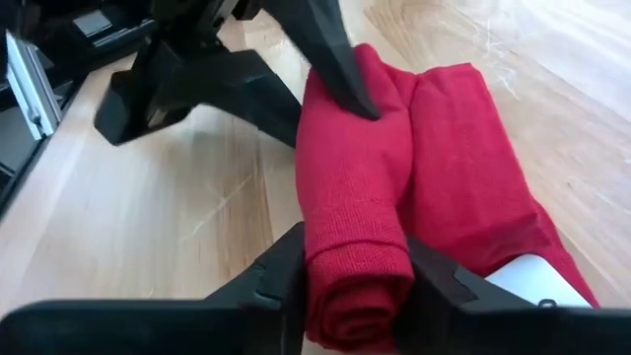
does the spot at <413, 129> sit closer to the lens than the small white tag at <537, 282> does no
How far is the thick roll at <356, 187> located from the small white tag at <537, 282>? Measure in inches. Leave out the unit. 2.0
which is nearer, the spot at <233, 309> or the spot at <399, 171> spot at <233, 309>
